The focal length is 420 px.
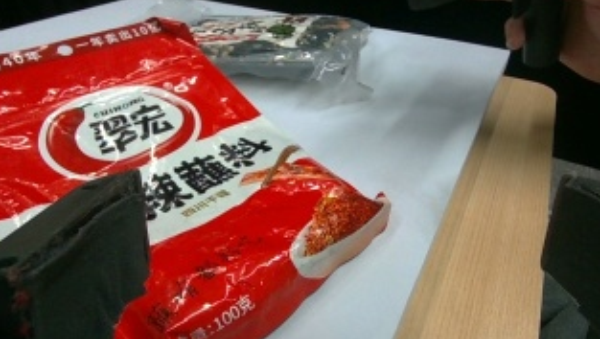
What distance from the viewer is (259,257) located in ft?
0.537

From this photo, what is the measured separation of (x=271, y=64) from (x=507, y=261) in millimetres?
216

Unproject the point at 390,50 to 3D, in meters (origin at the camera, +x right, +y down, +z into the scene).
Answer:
(0.093, -0.123, 0.430)

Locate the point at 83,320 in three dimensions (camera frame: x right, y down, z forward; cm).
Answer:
(-3.5, 2.5, 6.8)

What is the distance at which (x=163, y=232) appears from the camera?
183 mm

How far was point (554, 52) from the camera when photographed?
291 mm

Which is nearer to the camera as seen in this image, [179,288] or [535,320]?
[179,288]

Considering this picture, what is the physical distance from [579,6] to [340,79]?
16.5 centimetres

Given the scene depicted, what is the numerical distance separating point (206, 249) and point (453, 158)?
0.580 ft

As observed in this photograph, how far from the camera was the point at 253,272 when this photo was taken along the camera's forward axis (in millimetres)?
158

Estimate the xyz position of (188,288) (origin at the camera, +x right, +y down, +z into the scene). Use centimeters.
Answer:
(-4.0, 4.3, 14.9)

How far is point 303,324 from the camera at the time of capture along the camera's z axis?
0.556 feet

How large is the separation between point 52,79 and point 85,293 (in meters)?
0.209

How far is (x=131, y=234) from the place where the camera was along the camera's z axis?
0.084 m

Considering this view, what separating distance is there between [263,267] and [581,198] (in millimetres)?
111

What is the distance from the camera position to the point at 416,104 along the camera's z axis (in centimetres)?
33.1

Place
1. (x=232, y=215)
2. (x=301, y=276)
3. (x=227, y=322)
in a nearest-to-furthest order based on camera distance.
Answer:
1. (x=227, y=322)
2. (x=301, y=276)
3. (x=232, y=215)

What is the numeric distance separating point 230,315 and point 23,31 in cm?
46.5

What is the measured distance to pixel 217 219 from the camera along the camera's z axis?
18.9 centimetres

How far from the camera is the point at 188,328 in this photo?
138 millimetres

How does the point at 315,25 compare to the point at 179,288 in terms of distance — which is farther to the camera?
the point at 315,25

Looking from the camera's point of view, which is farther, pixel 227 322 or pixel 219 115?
pixel 219 115

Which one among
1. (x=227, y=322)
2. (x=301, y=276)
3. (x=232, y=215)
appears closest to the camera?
(x=227, y=322)
